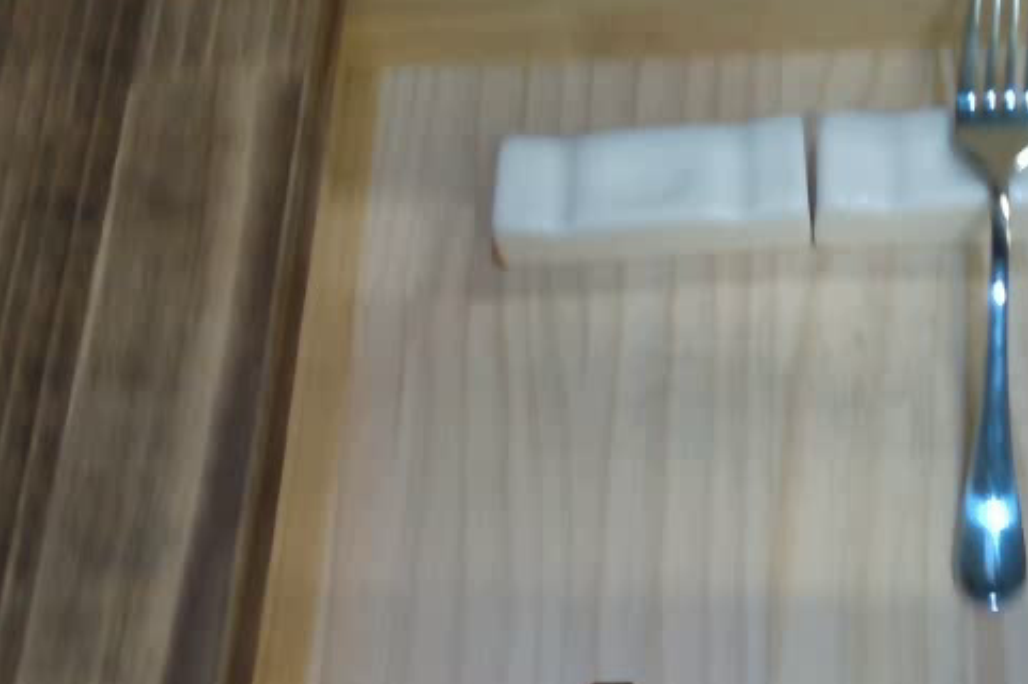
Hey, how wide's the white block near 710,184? 4.3 cm.
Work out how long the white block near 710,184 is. 10.3 cm.
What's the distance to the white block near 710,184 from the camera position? 42.5 cm.
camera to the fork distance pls 41.4 cm.
